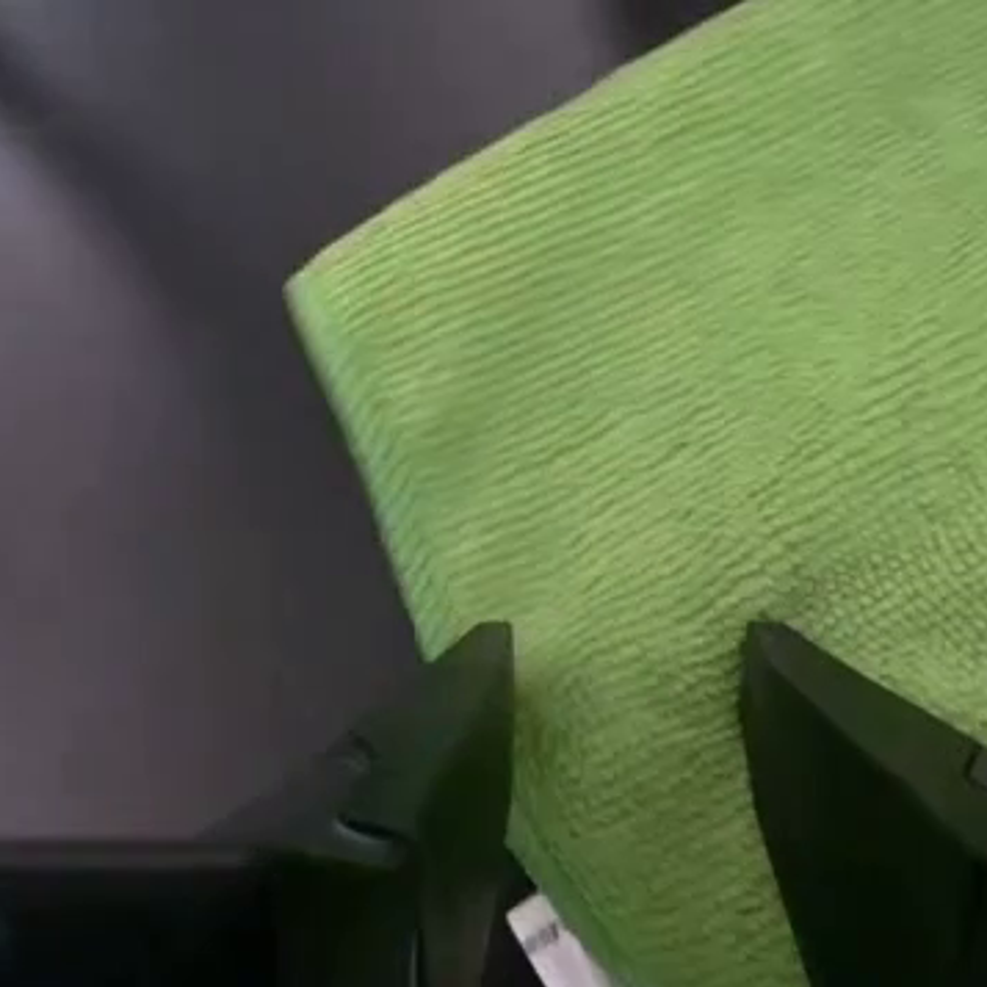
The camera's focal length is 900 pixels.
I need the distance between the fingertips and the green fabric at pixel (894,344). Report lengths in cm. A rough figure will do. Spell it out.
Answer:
five centimetres
